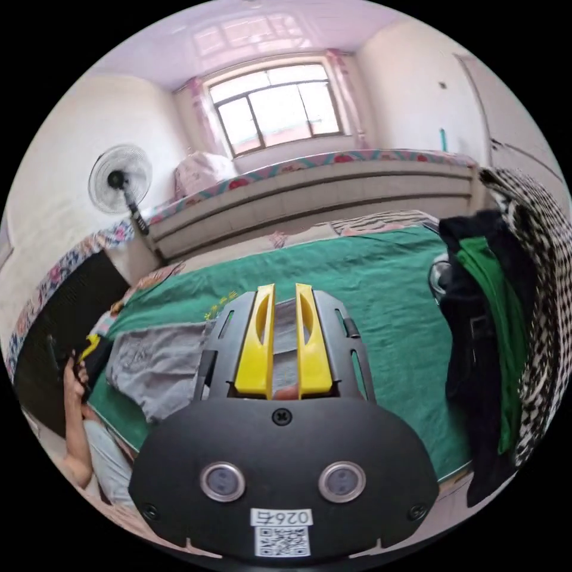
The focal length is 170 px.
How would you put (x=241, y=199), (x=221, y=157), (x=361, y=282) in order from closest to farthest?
(x=361, y=282) < (x=241, y=199) < (x=221, y=157)

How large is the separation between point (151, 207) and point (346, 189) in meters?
2.971

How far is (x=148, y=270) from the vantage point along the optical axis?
183.7 cm

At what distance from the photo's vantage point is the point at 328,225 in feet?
3.945

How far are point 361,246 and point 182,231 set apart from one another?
2134 mm

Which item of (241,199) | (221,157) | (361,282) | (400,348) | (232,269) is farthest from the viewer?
(221,157)

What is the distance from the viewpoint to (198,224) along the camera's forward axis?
188.0 cm

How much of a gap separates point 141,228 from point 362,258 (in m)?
2.110

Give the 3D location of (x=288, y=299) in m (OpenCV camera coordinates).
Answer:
(0.016, 0.032, 0.687)

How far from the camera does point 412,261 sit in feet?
2.283

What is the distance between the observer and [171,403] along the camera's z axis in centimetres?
42.0

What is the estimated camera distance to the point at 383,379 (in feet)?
1.290

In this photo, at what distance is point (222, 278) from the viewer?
3.104ft

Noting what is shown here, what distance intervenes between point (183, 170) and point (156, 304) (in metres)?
3.095

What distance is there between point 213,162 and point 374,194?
3.094 metres

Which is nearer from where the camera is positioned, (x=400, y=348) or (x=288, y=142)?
(x=400, y=348)

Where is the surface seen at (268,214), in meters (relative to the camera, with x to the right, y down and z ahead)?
(-0.203, -0.952, 1.934)

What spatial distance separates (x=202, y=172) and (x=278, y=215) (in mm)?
2071

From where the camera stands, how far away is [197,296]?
3.017 feet

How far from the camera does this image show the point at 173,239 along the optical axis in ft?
6.348

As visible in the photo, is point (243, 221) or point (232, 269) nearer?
point (232, 269)

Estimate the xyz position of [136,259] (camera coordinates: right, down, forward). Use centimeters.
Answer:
(-195.2, -41.9, 165.7)

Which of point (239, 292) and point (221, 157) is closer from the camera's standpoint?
point (239, 292)
